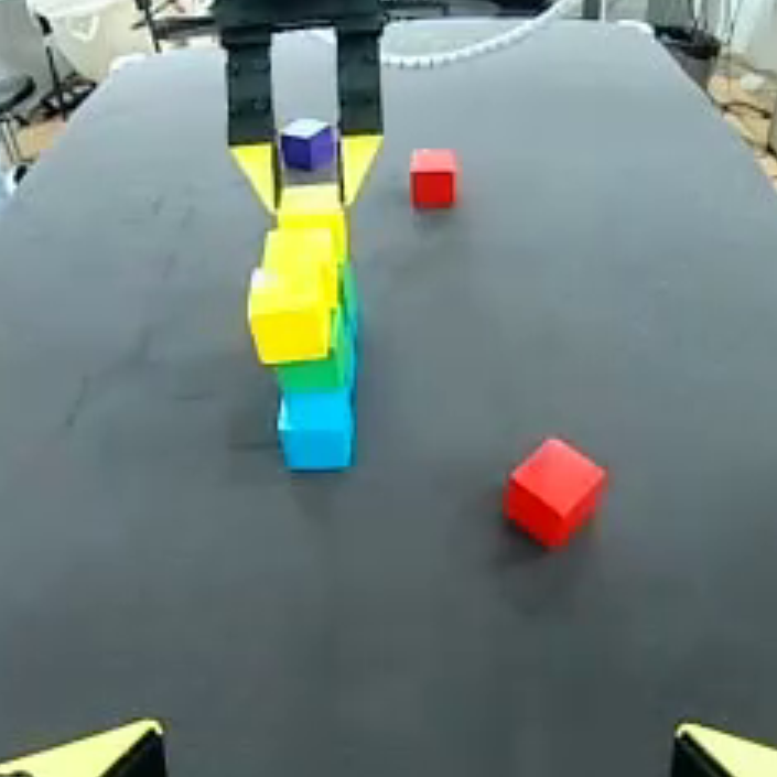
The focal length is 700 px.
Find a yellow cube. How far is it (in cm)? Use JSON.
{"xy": [292, 319], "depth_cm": 28.1}
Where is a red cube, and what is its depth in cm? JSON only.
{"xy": [557, 484], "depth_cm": 29.3}
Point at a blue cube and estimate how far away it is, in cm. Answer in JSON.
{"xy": [312, 418], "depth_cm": 31.8}
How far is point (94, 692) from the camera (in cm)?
27.3
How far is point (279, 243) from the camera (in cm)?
30.6
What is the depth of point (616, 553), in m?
0.303
